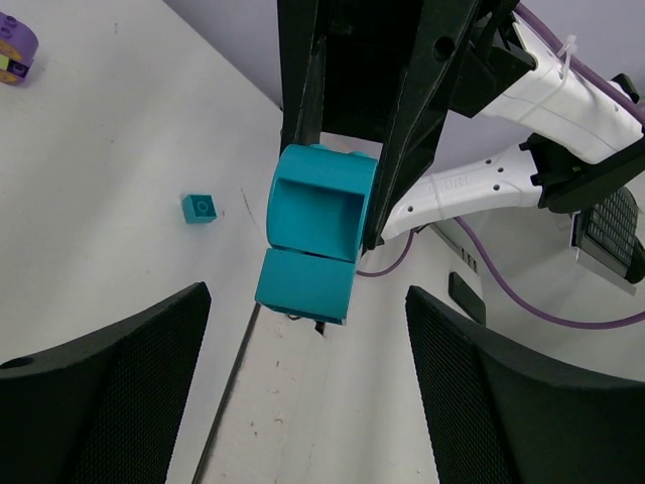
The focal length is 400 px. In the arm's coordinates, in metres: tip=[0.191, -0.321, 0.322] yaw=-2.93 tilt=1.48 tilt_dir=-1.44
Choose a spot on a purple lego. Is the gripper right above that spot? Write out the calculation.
Purple lego: at (18, 42)
Going straight down, the gripper lands at: (81, 402)
Gap right in the image ≈ -0.162 m
Gap up in the image ≈ 0.287 m
Image right, in the arm's axes = (cos(yaw), sin(yaw)) = (cos(-2.93), sin(-2.93)) = (-0.978, -0.210)
Image up, in the arm's axes = (-sin(yaw), cos(yaw)) = (0.210, -0.978)
Move = gap right × image right + gap up × image up = -0.162 × (-0.978, -0.210) + 0.287 × (0.210, -0.978) = (0.219, -0.247) m
Goal = tip + move = (0.191, -0.321) + (0.219, -0.247) = (0.410, -0.568) m
Distance to move = √(0.219² + (-0.247)²) = 0.330 m
Lined up (within 0.02 m)? 0.330 ≥ 0.02, so no
